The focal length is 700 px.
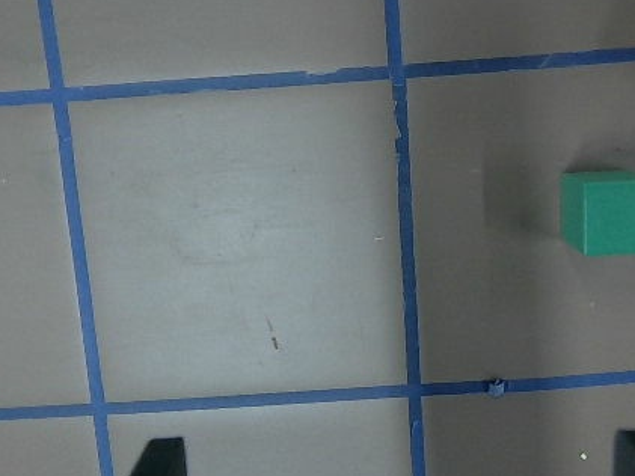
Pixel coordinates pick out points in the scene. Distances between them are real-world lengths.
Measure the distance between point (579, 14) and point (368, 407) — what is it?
0.323m

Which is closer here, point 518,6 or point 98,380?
point 518,6

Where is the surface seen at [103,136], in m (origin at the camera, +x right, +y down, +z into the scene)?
(-0.152, -0.073, 0.500)

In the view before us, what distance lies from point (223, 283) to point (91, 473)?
0.187m

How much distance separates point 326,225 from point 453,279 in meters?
0.101

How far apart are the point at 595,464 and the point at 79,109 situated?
0.467 m

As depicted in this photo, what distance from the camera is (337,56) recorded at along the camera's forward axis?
0.480 meters

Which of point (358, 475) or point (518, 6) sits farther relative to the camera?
point (358, 475)

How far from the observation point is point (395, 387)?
534mm

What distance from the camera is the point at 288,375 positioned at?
21.07 inches

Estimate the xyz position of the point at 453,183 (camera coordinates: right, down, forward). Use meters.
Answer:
(0.097, -0.039, 0.497)

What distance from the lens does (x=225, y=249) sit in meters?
0.515

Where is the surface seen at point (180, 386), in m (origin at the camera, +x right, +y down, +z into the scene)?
(-0.104, 0.112, 0.541)

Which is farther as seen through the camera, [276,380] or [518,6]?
[276,380]

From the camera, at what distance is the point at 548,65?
475 mm

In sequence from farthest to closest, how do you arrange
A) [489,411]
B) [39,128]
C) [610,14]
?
[489,411]
[39,128]
[610,14]

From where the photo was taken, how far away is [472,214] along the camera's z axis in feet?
1.645

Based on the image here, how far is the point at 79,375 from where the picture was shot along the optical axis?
0.542 meters

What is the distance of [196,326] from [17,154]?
0.179 metres

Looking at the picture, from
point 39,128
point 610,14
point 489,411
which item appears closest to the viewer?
point 610,14

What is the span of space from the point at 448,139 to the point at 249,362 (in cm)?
22.2

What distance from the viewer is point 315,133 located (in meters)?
0.493

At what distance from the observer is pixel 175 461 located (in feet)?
0.460
